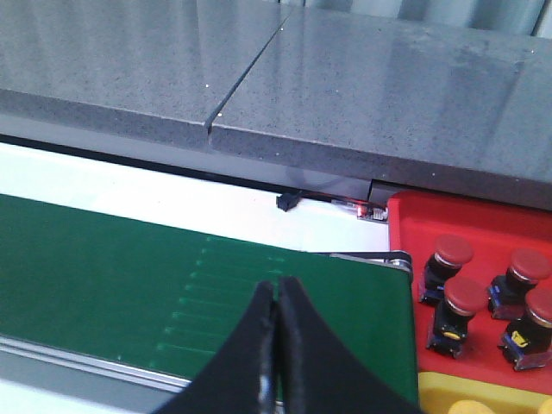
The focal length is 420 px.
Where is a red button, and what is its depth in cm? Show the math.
Position in the image: (453, 247)
Endpoints: (435, 249), (472, 249)
Size in the image = 472 - 435 = 37 px
Real size ≈ 3.5 cm
Distance from the camera = focal length · real size / size in the image = 420 · 3.5 / 37 = 39.7 cm
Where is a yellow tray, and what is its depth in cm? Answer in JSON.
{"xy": [442, 390], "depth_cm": 35.7}
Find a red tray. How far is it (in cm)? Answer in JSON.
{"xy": [497, 228], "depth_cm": 55.1}
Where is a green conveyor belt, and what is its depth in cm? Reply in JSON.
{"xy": [139, 293], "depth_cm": 36.5}
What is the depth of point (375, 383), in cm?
6.8
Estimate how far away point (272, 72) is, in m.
0.700
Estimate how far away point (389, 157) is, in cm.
52.0
